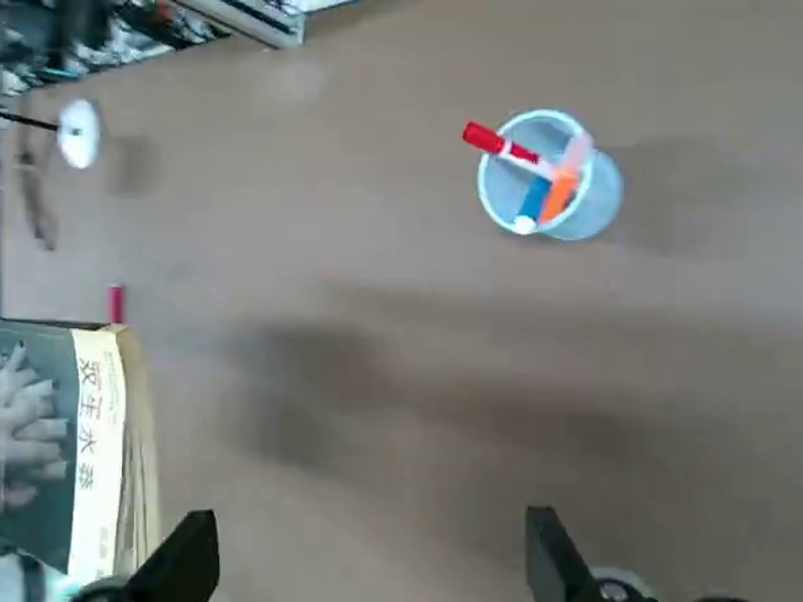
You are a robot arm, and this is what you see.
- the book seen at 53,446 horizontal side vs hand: left
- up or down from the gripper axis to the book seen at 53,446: down
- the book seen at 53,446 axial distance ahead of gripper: 22.2cm
